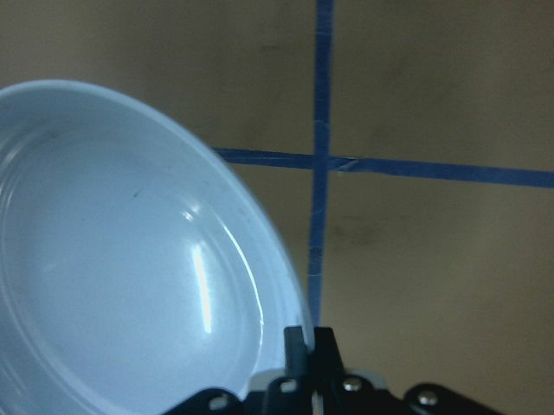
Operator: Quick one: depth of point (x=277, y=367)? Report lengths in centimetres.
Robot: 18.7 cm
Operator: What is the direct line distance between point (x=125, y=227) and point (x=90, y=197)? Report lengths in centimetres.
Robot: 2.2 cm
Operator: Judge whether point (x=61, y=220) lies more than 50 cm away from the camera.
Robot: Nope
Operator: How long would a straight line from point (x=27, y=244) to point (x=277, y=367) be? Report lengths in centimetres.
Robot: 14.1 cm
Operator: what is distance of point (x=90, y=197) to the camera
Report lengths in centimetres.
Robot: 19.7 cm
Operator: What is the distance between the camera and point (x=61, y=221)? Report lengths in centimetres.
Robot: 20.4 cm
Operator: I'd like the distance from the camera to point (x=27, y=244). Report lengths in centimetres.
Robot: 20.6 cm
Operator: For this image, determine the depth of point (x=363, y=159). Report lengths in centimetres.
Robot: 25.3 cm
